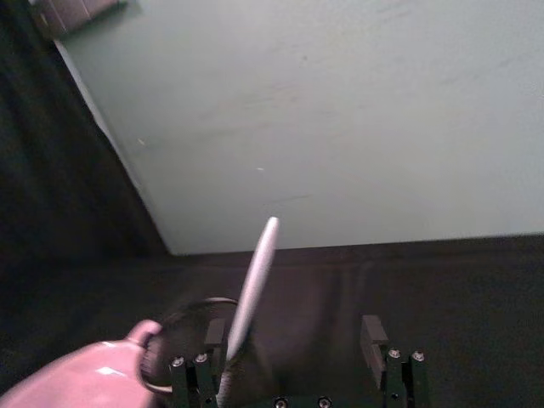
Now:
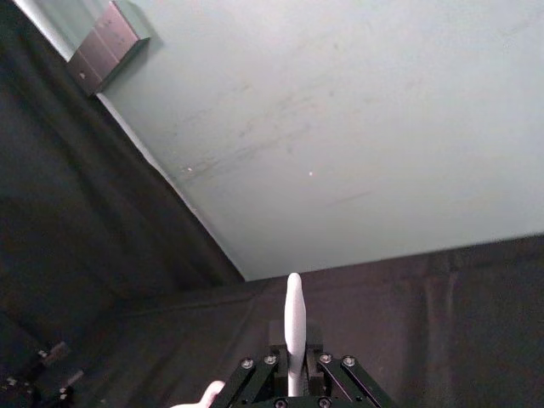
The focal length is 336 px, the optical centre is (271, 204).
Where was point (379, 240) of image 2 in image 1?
[309, 242]
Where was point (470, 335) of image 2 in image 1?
[372, 307]
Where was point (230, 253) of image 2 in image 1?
[165, 234]
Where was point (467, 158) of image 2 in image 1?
[395, 181]
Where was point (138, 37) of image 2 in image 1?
[117, 1]
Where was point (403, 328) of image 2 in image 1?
[320, 300]
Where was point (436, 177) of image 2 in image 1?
[368, 192]
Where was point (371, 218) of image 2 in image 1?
[306, 220]
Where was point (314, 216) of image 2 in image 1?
[255, 209]
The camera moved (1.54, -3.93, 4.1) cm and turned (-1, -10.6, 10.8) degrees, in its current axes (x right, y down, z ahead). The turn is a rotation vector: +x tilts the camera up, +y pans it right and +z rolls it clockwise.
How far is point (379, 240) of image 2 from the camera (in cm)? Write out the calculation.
Match in image 1: (309, 242)
Lens distortion: small
Without the rotation = (309, 242) rotated by (1, 10.6, -10.8) degrees = (380, 223)
Disparity in y = 223 - 240 = -17 px
Pixels from centre = 223 - 204 = 19 px
Depth = (focal length * move down - pixels from centre * move ahead) / disparity = (336 * (-3.93) - 19 * 4.1) / (-17) = (-1320.48 - 77.9) / (-17) = -1398.38 / (-17) = 82.3 cm
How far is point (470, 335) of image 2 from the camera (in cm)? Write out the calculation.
Match in image 1: (372, 307)
Lens distortion: small
Without the rotation = (372, 307) rotated by (1, 10.6, -10.8) degrees = (463, 280)
Disparity in y = 280 - 335 = -55 px
Pixels from centre = 280 - 204 = 76 px
Depth = (focal length * move down - pixels from centre * move ahead) / disparity = (336 * (-3.93) - 76 * 4.1) / (-55) = (-1320.48 - 311.6) / (-55) = -1632.08 / (-55) = 29.7 cm
